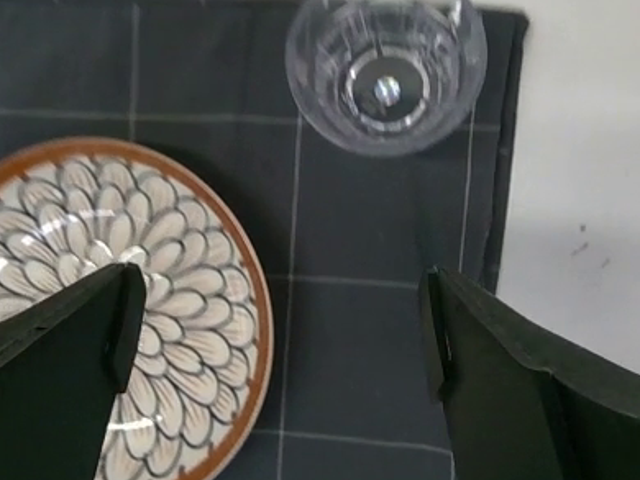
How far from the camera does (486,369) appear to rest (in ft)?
0.35

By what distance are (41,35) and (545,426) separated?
14.51 inches

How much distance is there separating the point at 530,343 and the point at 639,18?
11.92 inches

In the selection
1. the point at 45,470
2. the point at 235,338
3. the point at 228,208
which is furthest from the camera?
the point at 235,338

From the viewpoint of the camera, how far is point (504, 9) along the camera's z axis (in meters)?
0.34

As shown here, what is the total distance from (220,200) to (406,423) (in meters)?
0.16

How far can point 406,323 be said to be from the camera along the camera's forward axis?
0.35 metres

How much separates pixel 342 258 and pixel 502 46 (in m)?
0.14

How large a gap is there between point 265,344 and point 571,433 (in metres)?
0.27

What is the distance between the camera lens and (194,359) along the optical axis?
365 mm

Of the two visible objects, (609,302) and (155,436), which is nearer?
(609,302)

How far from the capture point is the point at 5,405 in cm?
9.1

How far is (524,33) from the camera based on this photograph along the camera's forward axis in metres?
0.34

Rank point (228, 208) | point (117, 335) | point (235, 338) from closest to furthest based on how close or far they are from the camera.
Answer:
1. point (117, 335)
2. point (228, 208)
3. point (235, 338)

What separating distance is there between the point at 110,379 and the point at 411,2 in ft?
0.91

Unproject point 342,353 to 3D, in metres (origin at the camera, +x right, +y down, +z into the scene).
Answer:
(0.012, 0.062, 0.362)

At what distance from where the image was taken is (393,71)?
34.7cm

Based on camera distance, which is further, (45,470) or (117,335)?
(117,335)

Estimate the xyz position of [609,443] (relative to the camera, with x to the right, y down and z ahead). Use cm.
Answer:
(2.8, 2.0, 6.4)

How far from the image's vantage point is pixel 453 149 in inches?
13.59

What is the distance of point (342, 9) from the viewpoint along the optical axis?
347 mm

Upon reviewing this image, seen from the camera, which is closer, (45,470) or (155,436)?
(45,470)

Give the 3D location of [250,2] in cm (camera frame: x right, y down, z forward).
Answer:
(-3.9, -13.3, 35.1)
